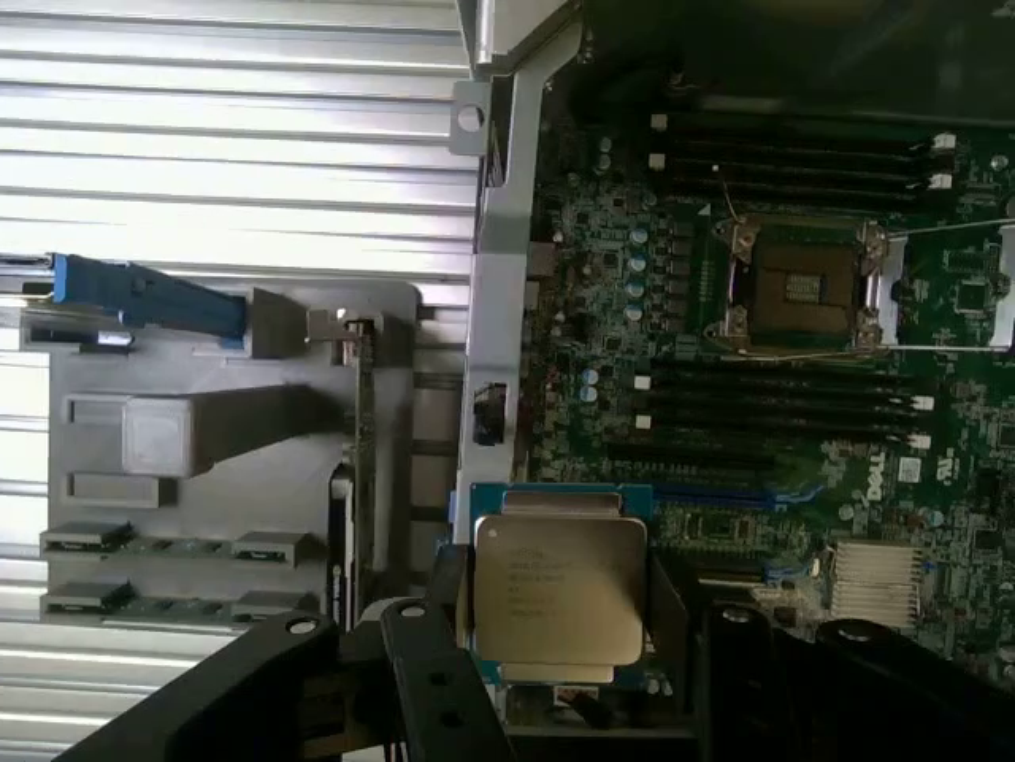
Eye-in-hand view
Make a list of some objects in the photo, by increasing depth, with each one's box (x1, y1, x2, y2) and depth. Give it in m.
1. silver heatsink: [831, 540, 921, 629], 0.336 m
2. green computer motherboard: [517, 114, 1015, 687], 0.341 m

